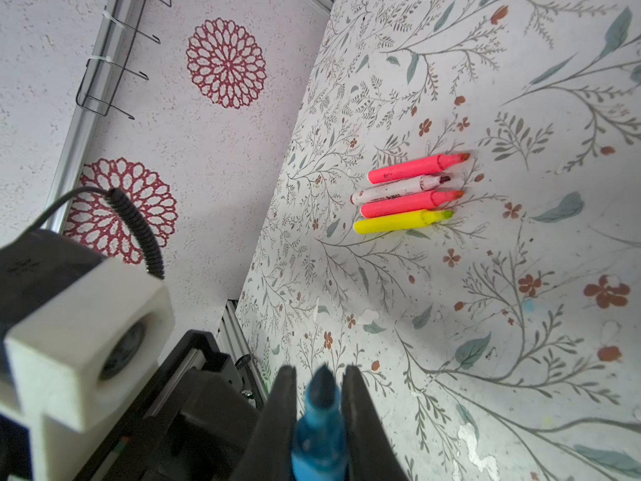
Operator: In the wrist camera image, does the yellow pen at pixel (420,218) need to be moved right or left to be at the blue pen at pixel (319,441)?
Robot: left
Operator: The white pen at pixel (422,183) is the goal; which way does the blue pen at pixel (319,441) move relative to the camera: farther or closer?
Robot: farther
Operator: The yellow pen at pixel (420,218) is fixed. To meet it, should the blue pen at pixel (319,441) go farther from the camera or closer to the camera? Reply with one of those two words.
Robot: farther
